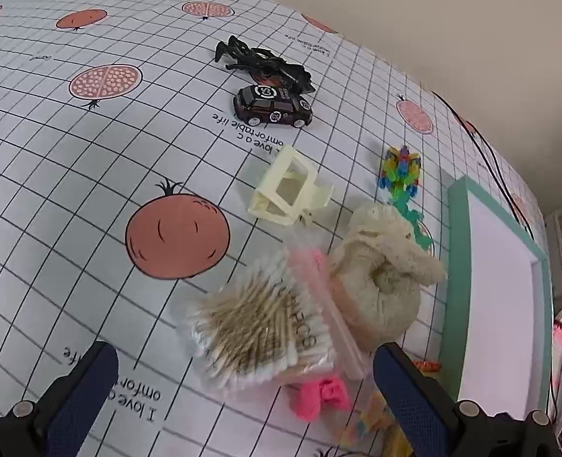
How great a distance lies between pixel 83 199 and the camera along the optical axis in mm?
180

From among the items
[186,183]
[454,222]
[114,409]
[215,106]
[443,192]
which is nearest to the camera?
[114,409]

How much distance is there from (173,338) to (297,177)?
13.7 cm

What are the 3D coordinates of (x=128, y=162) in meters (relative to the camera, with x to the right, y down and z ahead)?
(-0.113, -0.052, 0.204)

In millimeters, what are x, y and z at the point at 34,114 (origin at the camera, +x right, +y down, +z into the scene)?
(-219, -113, 193)

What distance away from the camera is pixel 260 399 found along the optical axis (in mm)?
166

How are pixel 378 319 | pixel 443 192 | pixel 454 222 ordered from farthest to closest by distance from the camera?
pixel 443 192 → pixel 454 222 → pixel 378 319

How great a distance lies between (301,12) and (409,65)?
209mm

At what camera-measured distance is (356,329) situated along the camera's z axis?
0.631ft

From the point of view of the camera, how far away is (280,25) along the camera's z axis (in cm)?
37.6

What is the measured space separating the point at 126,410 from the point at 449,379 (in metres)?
0.239

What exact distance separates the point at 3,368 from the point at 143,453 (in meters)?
0.107

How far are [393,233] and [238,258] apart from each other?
10.8 cm

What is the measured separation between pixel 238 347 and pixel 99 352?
0.240ft

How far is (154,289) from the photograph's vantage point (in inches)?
6.82

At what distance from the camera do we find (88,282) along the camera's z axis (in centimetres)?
15.9

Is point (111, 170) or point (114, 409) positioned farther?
point (111, 170)

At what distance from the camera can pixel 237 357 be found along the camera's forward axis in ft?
0.455

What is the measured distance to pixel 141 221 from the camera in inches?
7.44

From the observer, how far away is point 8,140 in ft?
0.573

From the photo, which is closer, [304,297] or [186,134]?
[304,297]

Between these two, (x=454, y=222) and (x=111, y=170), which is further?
(x=454, y=222)

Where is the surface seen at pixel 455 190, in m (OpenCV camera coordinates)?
(0.204, -0.048, 0.309)
